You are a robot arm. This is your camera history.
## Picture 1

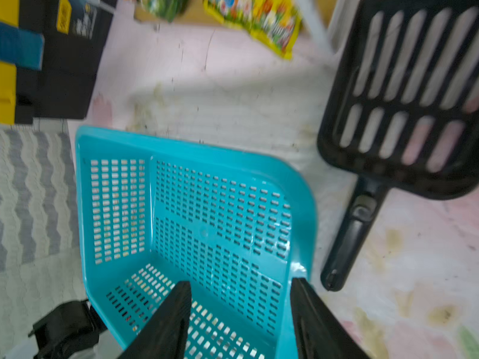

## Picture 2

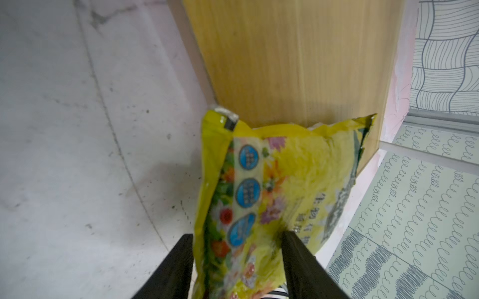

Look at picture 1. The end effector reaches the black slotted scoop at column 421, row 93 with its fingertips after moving 5.2 in to the right, 2.9 in up and 3.8 in forward.
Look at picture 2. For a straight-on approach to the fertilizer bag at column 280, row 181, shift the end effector 0.8 in to the right and 1.5 in up.
